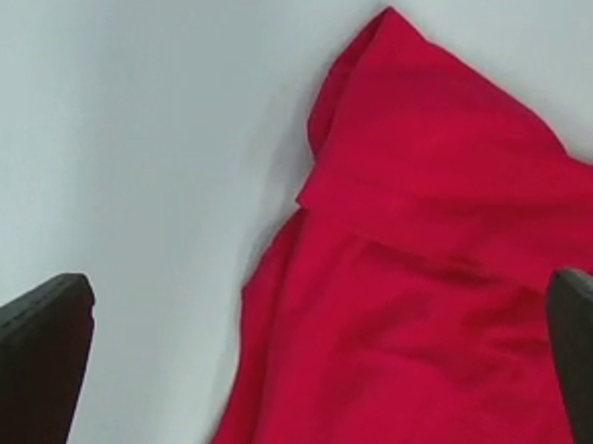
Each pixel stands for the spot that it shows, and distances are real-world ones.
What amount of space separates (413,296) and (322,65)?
13.3 centimetres

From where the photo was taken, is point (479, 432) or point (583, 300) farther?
point (479, 432)

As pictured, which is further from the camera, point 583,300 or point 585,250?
point 585,250

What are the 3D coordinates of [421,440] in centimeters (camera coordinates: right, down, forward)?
(6.7, 11.7, 42.1)

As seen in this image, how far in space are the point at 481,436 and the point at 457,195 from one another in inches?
5.21

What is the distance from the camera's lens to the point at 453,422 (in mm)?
423

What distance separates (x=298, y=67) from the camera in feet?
1.382

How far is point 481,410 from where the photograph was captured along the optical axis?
425 mm

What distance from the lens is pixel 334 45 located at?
0.422 m

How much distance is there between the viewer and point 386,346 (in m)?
0.412

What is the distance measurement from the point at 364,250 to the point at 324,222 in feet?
0.087

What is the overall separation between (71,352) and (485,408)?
0.329 meters

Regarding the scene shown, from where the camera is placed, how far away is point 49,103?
1.354 feet

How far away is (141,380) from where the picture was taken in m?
0.420

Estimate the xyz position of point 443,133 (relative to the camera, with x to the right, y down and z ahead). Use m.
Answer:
(0.077, -0.047, 0.409)

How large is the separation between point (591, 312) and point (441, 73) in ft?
1.002

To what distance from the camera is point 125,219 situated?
417 mm

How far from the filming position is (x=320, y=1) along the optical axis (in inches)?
16.57

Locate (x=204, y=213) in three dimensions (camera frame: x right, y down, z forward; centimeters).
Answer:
(-4.9, -0.5, 42.0)

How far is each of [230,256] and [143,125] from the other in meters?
0.083

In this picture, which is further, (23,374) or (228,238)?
(228,238)
